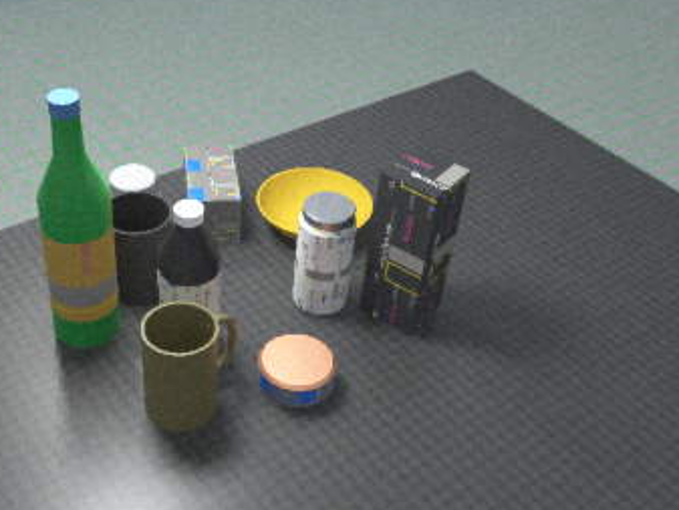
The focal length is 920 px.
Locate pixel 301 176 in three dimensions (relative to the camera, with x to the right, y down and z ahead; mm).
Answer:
(-55, -109, 1278)

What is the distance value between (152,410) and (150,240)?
19.9cm

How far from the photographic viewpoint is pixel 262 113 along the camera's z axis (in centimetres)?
270.7

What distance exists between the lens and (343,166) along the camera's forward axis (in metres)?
1.36

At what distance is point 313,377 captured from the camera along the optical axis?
3.214ft

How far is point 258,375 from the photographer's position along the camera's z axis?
3.267 ft

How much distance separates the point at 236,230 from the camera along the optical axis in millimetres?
1180

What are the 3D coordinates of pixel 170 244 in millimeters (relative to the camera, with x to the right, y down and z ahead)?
(-176, -11, 943)

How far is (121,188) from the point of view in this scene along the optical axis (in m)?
1.09

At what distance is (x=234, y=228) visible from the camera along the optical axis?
1.18 metres

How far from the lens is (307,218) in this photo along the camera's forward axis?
1029 mm

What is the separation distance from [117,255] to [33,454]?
24.8cm

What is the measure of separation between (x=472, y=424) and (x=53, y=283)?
0.47 meters

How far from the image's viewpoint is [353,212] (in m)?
1.03

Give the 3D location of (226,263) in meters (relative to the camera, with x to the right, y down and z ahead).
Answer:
(-0.145, 0.010, 1.165)

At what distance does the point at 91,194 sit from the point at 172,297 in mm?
139
